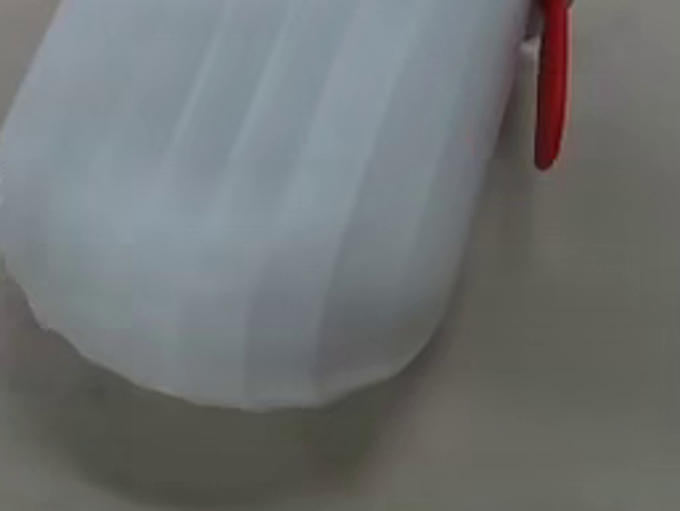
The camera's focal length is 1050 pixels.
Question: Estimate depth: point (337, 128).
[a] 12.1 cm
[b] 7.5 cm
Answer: [a] 12.1 cm

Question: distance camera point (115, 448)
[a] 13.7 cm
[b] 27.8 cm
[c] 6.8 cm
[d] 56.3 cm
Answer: [a] 13.7 cm

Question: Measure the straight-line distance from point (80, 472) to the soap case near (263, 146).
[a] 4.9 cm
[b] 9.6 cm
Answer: [a] 4.9 cm

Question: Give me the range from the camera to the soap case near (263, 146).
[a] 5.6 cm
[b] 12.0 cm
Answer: [b] 12.0 cm

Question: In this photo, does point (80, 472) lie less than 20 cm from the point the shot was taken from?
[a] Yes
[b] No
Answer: [a] Yes

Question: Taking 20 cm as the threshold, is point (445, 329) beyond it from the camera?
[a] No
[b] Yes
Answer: [a] No

